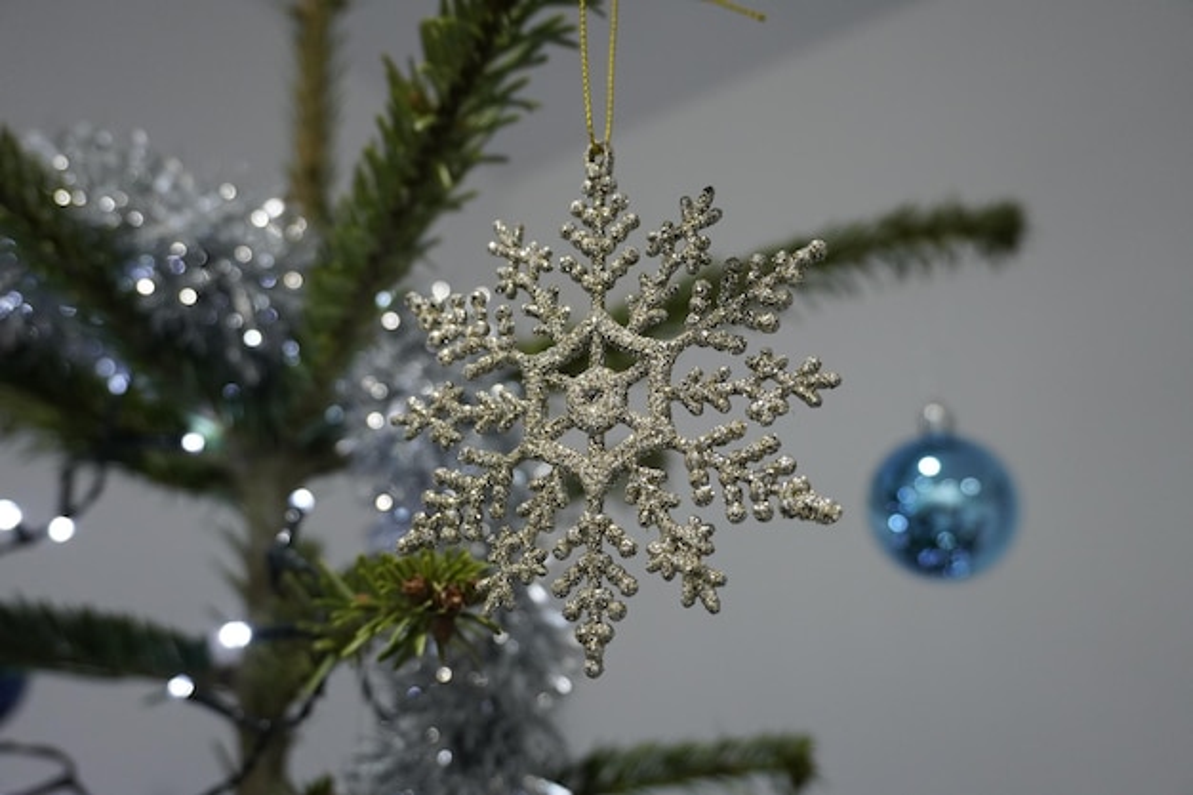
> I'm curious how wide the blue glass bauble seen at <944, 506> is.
about 5.2cm
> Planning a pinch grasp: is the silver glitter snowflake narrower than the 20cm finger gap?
yes
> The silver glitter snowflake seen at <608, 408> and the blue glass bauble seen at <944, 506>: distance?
about 26.7cm
